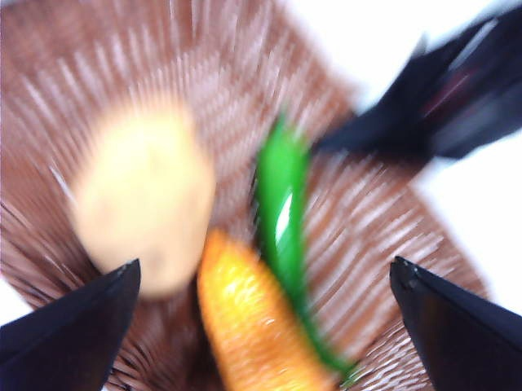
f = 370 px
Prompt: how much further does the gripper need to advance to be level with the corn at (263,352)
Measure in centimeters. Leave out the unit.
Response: 3.7

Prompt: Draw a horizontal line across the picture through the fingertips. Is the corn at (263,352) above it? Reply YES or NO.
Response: NO

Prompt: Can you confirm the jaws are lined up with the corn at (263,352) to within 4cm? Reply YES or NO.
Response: NO

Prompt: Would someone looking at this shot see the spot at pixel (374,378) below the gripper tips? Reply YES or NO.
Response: YES

